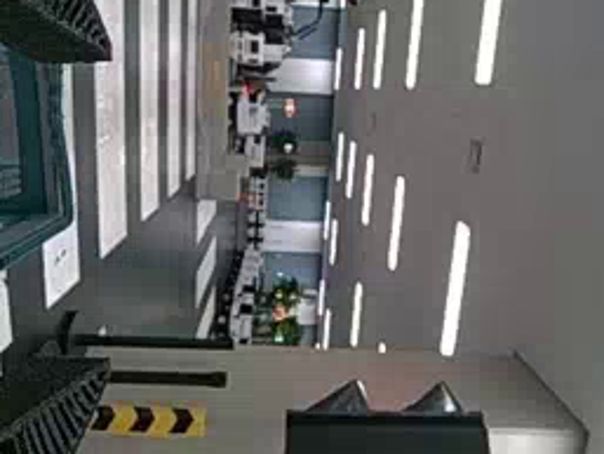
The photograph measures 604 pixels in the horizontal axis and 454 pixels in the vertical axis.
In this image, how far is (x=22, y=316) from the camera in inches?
88.88

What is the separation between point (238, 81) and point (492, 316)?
23.114ft

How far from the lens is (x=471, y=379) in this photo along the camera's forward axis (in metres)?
3.006

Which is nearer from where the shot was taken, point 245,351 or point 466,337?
point 245,351

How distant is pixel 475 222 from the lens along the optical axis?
13.585 feet

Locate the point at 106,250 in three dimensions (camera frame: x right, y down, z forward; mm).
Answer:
(-1272, 152, 3328)

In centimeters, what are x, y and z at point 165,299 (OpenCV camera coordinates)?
(-138.5, 73.9, 521.2)

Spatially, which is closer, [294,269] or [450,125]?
[450,125]

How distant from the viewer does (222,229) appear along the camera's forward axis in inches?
397.83

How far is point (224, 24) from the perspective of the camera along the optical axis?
7.247 meters

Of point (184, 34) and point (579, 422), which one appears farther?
point (184, 34)

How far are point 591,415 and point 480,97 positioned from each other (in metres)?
2.552

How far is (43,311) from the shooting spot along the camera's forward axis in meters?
2.462

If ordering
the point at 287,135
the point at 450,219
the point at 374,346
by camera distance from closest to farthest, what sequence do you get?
the point at 450,219 → the point at 374,346 → the point at 287,135

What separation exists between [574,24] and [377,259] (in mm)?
5213

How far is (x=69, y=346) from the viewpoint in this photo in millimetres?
2716

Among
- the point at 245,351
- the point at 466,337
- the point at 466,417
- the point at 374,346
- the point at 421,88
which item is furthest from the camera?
the point at 374,346

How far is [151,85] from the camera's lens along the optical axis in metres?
4.148

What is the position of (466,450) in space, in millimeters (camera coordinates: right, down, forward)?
(576, 782, 1803)

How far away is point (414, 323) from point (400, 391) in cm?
291.9

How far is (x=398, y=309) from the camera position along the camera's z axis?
6.424 meters

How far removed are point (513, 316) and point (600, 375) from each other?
0.923 meters

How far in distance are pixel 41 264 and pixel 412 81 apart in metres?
5.103
